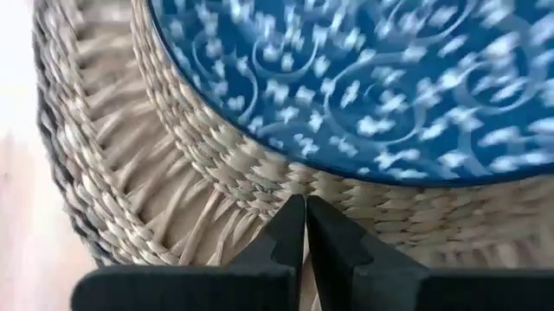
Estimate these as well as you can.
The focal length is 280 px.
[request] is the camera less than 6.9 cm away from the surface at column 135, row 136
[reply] No
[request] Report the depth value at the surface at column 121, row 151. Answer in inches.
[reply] Roughly 5.5 in from the viewpoint.
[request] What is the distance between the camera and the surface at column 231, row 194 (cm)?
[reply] Maybe 12.6 cm.
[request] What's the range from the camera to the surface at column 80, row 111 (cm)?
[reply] I'd estimate 14.5 cm.
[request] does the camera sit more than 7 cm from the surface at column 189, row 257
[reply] Yes
